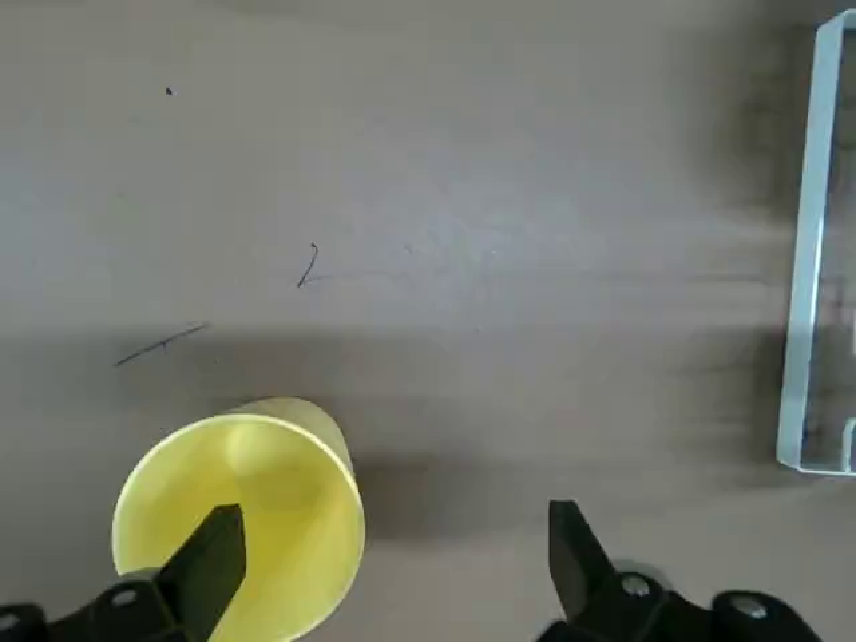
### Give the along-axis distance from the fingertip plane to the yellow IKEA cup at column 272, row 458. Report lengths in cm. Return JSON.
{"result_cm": 8.1}

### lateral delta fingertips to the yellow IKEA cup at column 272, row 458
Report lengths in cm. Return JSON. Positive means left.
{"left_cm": 6.4}

